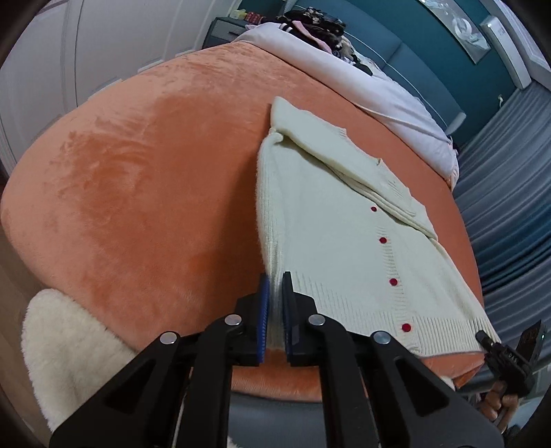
The distance from the camera to the white sheet at pixel 362,75 is 76.8cm.
The cream knit cardigan at pixel 344,234 appears at a camera distance of 30.2cm.
Judging by eye, the point at 300,78 is 67.8cm from the camera.
Seen from the camera, the orange bedspread at pixel 137,192 lies at a depth of 19.9cm.
Depth-wise, the point at 435,157 exceeds the point at 369,95 by 26.7cm.
In camera coordinates, the point at 263,394 has a depth of 16.5cm.
